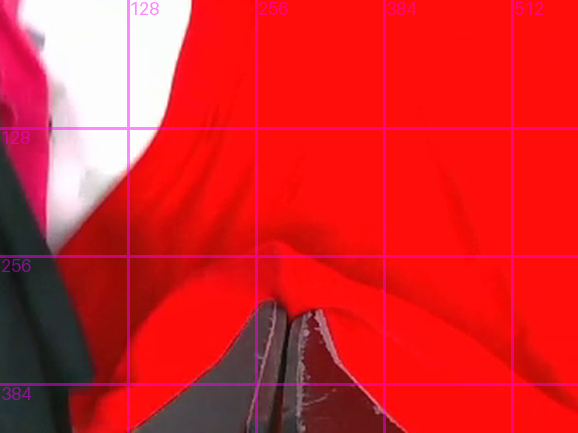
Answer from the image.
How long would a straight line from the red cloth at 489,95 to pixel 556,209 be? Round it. 6cm.
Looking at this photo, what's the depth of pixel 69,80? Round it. 28cm.
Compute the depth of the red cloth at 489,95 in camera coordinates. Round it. 28cm.
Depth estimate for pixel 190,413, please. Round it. 9cm.
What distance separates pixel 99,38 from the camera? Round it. 28cm.
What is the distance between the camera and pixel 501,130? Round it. 29cm.
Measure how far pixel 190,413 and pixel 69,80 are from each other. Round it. 22cm.
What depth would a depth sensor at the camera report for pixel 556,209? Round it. 30cm.
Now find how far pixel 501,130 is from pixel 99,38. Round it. 17cm.
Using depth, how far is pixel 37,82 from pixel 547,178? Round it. 22cm.
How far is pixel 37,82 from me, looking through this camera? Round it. 26cm.
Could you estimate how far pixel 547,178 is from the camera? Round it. 29cm.
